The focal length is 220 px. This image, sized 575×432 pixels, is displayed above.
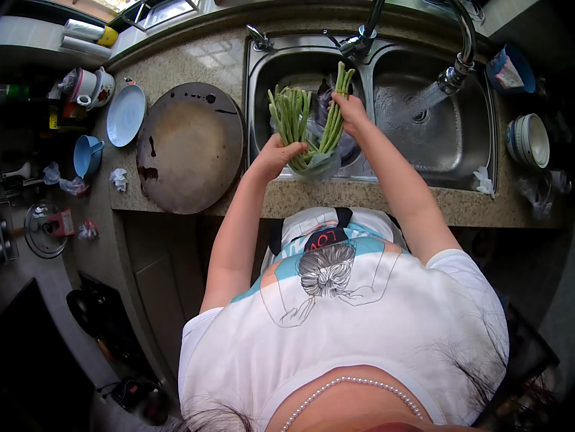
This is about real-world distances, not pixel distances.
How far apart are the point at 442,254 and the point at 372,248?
9.9cm

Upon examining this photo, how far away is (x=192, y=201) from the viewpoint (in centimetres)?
55.6

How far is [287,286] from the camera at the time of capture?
0.227 meters

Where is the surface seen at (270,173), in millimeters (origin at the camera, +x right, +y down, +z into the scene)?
(-32, -80, 413)

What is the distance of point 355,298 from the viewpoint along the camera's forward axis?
0.211 meters

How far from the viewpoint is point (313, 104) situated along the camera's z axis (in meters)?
0.636

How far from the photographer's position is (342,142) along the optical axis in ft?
1.925

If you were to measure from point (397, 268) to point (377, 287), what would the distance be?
1.10 inches

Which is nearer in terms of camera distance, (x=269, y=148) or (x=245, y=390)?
(x=245, y=390)

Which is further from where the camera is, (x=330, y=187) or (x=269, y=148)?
(x=330, y=187)

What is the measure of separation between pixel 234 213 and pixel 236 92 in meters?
0.345

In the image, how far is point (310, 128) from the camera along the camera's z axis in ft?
2.115

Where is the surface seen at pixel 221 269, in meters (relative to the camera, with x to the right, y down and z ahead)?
(-0.116, 0.096, 0.375)

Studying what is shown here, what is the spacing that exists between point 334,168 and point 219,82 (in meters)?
0.396

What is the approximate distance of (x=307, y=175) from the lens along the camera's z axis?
0.529 m

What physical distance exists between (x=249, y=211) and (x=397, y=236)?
291mm

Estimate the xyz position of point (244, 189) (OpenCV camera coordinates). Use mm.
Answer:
(-79, -49, 403)

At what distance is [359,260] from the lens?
222 mm

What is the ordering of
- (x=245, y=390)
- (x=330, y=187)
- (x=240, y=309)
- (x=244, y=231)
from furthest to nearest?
(x=330, y=187) → (x=244, y=231) → (x=240, y=309) → (x=245, y=390)

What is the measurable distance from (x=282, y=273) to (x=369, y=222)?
23.6 centimetres

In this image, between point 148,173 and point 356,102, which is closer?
point 356,102

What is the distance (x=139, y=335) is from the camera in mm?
807

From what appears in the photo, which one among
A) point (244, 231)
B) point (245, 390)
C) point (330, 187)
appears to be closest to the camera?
point (245, 390)
